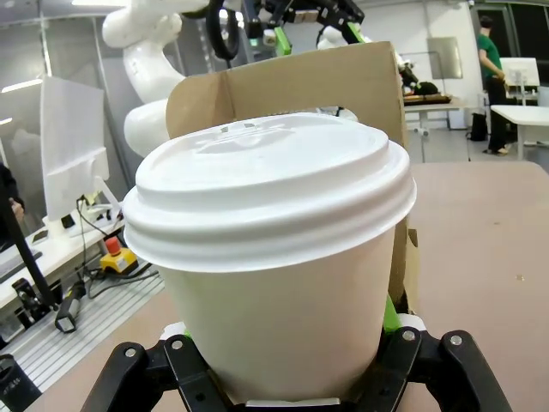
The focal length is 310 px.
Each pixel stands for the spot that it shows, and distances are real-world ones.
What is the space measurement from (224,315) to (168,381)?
0.05 m

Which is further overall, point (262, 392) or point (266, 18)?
point (266, 18)

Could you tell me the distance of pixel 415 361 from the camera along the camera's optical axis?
8.7 centimetres

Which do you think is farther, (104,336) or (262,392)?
(104,336)

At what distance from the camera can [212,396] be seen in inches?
2.97

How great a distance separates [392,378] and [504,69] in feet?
16.06

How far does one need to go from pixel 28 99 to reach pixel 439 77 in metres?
6.06

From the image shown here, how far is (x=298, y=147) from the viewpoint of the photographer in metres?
0.08

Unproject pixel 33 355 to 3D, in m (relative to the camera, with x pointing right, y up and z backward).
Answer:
(-0.516, -0.307, -0.475)

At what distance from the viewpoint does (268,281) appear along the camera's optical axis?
64 millimetres

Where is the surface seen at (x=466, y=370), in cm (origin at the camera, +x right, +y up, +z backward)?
(5.7, -4.6, -7.2)

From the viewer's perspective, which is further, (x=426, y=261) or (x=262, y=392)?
(x=426, y=261)

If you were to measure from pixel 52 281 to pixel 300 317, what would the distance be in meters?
0.87

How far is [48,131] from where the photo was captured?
0.59 metres

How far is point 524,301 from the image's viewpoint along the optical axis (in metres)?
0.22

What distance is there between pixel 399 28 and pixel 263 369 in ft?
20.73

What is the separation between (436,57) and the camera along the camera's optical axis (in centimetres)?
472.2

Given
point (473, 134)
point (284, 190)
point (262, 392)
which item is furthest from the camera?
point (473, 134)

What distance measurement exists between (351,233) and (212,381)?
0.196 ft

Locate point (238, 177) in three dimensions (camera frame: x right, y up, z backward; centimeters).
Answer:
(-0.7, 0.7, -6.4)

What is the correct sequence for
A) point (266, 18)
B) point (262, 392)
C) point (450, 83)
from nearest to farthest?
point (262, 392), point (266, 18), point (450, 83)

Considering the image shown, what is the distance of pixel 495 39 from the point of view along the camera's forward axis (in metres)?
3.95

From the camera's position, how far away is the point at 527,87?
3.25 metres
